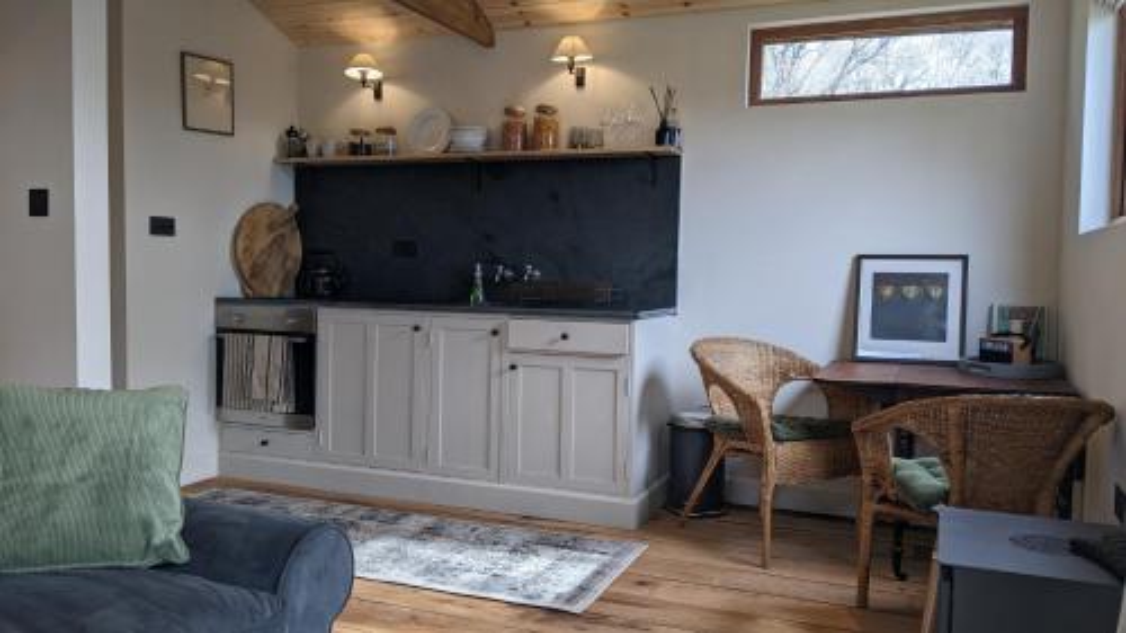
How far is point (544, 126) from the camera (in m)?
4.72
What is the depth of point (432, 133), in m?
5.06
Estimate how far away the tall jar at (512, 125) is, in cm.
477.7
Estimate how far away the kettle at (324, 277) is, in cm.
531.6
